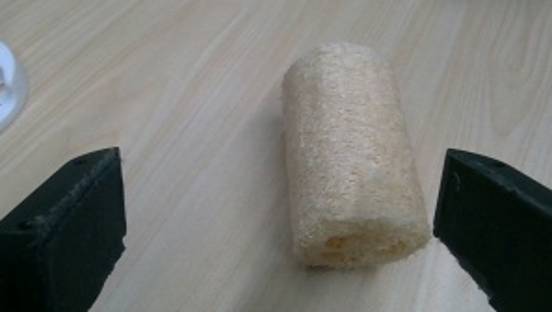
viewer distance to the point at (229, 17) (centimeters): 24.3
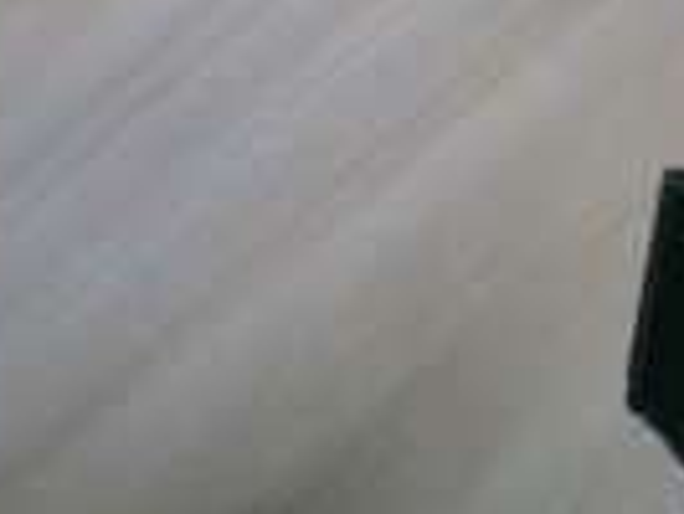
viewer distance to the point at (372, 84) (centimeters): 16.0
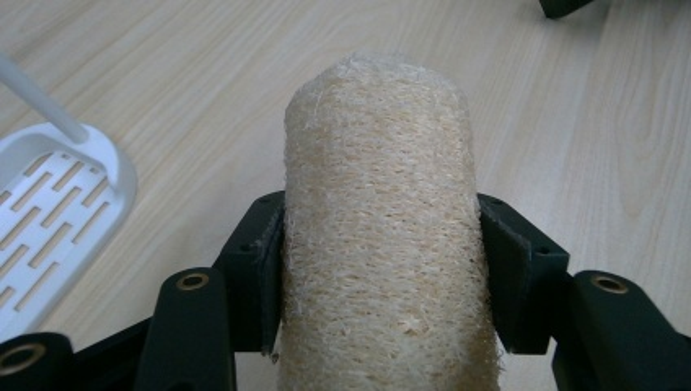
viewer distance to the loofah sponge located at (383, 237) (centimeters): 6.0
